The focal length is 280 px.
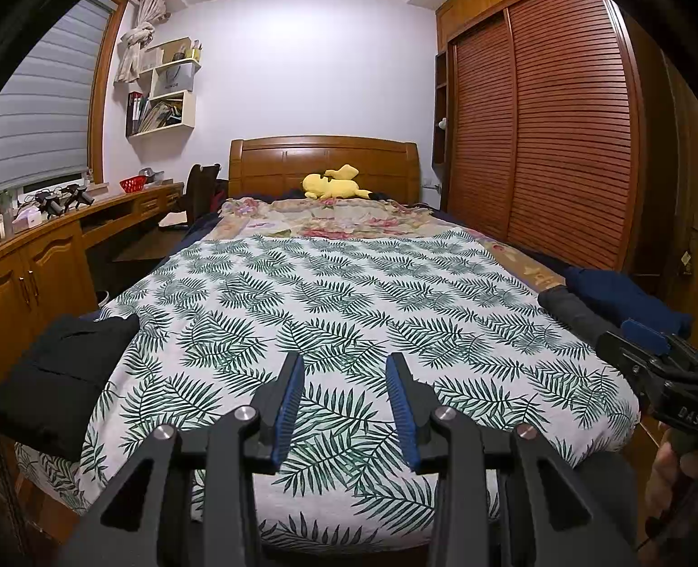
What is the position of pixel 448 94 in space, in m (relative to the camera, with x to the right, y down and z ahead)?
(0.700, -1.324, 1.531)

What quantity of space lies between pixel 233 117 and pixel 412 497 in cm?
235.3

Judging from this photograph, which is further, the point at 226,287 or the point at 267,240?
the point at 267,240

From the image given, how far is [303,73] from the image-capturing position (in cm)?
169.3

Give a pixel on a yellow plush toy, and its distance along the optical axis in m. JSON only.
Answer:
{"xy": [332, 184], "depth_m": 1.822}

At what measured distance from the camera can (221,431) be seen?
0.066 meters

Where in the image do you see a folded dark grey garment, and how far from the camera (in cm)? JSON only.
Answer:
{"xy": [570, 309], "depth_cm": 48.3}

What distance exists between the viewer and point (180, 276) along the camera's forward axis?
28.34 inches

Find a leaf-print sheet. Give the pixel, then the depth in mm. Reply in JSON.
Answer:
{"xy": [348, 305], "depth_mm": 626}

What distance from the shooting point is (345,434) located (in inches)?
11.44

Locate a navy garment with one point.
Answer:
(620, 295)

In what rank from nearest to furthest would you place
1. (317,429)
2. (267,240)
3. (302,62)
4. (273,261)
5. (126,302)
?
(317,429) → (126,302) → (273,261) → (267,240) → (302,62)

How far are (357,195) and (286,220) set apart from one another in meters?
0.604

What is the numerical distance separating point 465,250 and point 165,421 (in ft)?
3.395

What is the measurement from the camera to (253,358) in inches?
16.90

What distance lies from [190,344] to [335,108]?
204.9 centimetres

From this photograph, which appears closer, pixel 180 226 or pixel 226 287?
pixel 226 287

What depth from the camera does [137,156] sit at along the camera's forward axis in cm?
161.8

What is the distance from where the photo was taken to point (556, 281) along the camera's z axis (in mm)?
692

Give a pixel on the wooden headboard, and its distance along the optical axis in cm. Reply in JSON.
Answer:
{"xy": [323, 164], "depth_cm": 191.8}

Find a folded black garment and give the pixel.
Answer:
(63, 377)

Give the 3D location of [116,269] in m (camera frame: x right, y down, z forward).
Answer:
(-1.238, -0.084, 1.096)

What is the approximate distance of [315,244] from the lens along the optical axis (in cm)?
103.2
